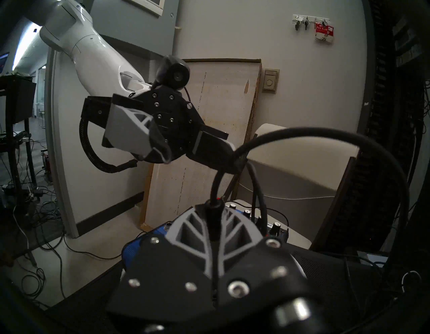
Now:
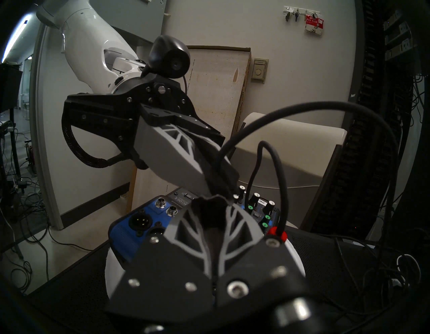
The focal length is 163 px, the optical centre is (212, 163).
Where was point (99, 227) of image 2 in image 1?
[113, 235]
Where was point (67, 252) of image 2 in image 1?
[82, 259]
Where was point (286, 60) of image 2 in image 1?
[297, 70]
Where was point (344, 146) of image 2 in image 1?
[358, 157]
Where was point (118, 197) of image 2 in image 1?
[132, 206]
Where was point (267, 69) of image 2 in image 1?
[279, 79]
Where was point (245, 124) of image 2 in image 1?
[257, 135]
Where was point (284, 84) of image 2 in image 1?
[296, 94]
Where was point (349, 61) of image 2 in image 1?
[361, 68]
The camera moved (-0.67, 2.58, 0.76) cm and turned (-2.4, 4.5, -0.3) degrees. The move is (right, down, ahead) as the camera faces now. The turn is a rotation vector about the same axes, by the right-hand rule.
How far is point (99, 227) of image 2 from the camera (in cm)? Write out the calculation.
Same point in image 1: (113, 235)
Lens distortion: too large to triangulate
Estimated depth ≈ 101.6 cm
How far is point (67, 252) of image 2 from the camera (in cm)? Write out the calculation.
Same point in image 1: (82, 259)
Lens distortion: too large to triangulate
Estimated depth ≈ 76.6 cm
